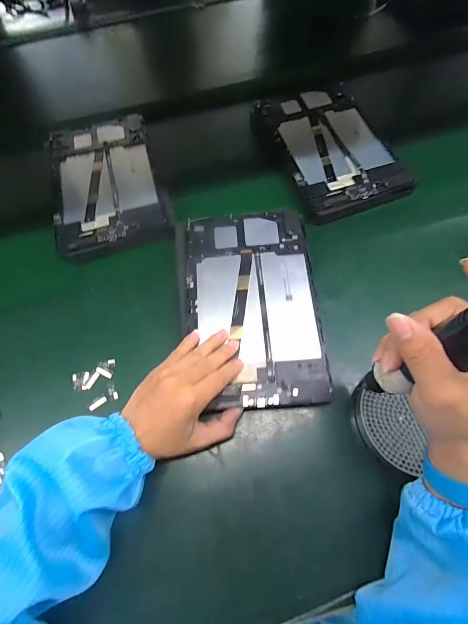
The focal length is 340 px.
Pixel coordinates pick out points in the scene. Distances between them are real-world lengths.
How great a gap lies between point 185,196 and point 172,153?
207 millimetres

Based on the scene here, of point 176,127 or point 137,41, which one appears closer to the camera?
point 176,127

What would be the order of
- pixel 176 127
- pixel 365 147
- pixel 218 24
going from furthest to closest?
pixel 218 24 > pixel 176 127 > pixel 365 147

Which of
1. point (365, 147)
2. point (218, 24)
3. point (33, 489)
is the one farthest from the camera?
point (218, 24)

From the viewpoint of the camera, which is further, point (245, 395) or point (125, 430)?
point (245, 395)

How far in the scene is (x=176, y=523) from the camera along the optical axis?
1.090 ft

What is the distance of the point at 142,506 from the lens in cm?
33.1

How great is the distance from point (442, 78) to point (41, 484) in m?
0.947

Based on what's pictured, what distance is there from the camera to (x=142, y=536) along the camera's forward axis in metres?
0.325

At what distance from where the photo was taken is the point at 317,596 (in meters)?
0.303

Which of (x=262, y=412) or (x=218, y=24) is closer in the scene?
(x=262, y=412)

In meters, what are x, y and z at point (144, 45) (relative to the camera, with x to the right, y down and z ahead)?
(-0.283, -0.846, 1.075)

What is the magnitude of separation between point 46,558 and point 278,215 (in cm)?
41.1

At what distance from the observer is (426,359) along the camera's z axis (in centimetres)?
20.8

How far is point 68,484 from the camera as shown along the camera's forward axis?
259 millimetres

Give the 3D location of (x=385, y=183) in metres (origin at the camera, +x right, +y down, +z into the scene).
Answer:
(0.204, -0.173, 0.462)

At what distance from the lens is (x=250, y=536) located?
32.6 cm

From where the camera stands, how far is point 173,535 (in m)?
0.329

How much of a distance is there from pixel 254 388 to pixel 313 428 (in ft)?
0.254

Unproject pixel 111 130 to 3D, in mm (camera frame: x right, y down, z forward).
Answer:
(-195, -288, 535)

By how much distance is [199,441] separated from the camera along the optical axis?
0.321m

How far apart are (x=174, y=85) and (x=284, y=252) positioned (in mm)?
1051

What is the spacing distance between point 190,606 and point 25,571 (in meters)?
0.156
